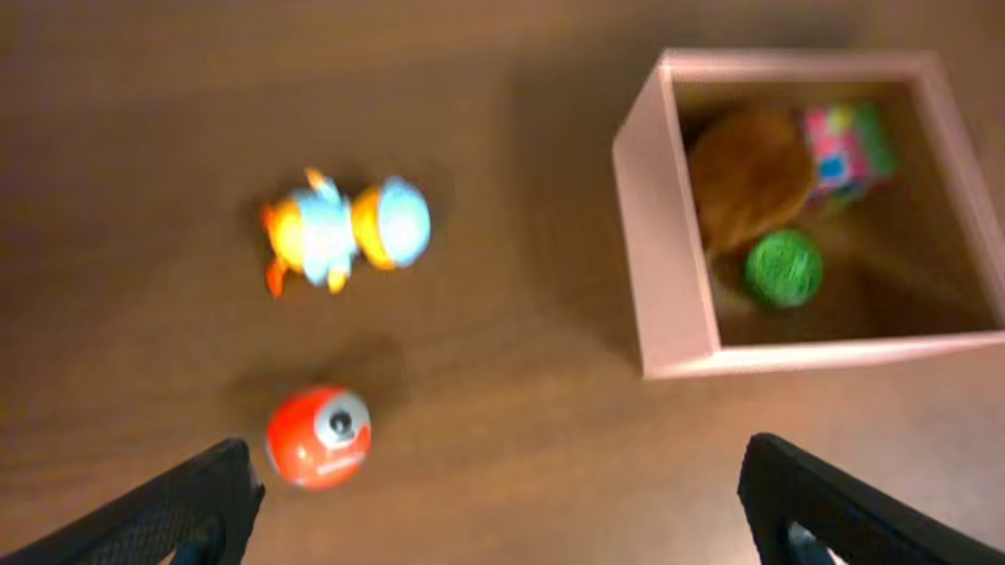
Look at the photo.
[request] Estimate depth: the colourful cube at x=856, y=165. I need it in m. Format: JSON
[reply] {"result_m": 0.360}
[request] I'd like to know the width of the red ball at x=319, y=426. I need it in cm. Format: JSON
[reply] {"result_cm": 5.6}
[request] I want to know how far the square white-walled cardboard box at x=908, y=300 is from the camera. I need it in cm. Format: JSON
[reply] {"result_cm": 35.9}
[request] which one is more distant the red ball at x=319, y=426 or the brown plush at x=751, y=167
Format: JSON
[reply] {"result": "brown plush"}
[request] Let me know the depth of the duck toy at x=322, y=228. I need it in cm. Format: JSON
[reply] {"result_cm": 33.2}
